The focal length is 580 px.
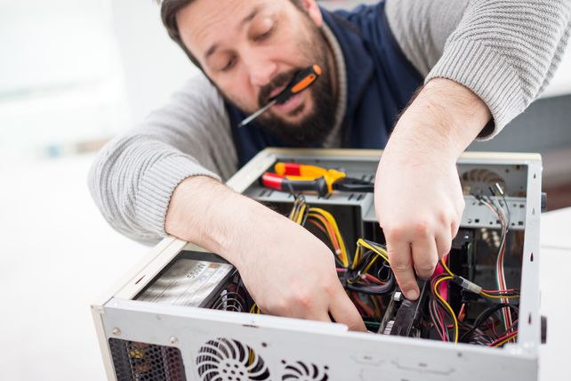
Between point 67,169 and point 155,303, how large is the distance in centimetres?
238

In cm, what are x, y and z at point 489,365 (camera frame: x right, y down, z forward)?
(15, 13, 42)

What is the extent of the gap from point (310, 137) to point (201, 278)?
0.57m

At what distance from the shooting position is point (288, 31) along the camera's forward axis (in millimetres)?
1042

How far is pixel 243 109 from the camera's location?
1108 millimetres

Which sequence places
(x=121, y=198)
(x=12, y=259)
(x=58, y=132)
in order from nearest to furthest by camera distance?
1. (x=121, y=198)
2. (x=12, y=259)
3. (x=58, y=132)

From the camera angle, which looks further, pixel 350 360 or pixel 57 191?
pixel 57 191

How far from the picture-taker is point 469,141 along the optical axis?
2.27 feet

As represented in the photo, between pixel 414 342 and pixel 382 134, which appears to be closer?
pixel 414 342

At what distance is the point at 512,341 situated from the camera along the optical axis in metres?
0.56

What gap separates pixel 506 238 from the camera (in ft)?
2.32

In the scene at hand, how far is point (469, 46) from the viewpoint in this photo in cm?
74

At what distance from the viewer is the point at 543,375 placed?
0.68 meters

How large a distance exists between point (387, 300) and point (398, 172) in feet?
0.62

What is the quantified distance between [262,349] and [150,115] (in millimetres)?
670

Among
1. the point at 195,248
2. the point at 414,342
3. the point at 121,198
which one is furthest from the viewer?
the point at 121,198

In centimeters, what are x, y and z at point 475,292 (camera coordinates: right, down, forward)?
(20, 11, 62)

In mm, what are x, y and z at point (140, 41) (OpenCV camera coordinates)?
(-538, -552, 2165)

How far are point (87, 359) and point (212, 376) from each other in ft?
2.84

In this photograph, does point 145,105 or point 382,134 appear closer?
point 382,134

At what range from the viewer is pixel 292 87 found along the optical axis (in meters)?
1.04

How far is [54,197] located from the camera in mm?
2445

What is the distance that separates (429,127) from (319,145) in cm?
57
